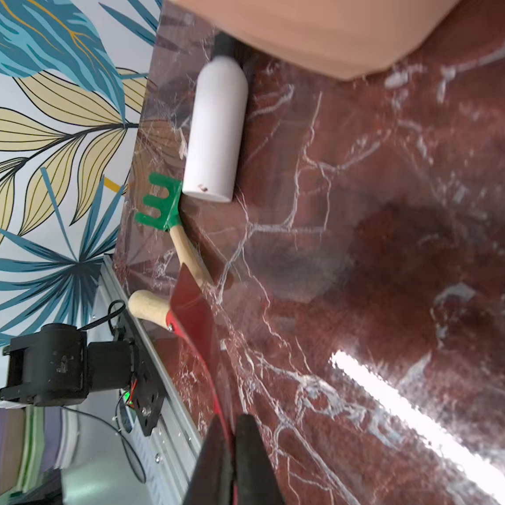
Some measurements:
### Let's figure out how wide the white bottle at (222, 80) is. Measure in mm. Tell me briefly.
Just about 46 mm.

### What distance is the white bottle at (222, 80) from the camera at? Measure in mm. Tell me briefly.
257 mm, roughly.

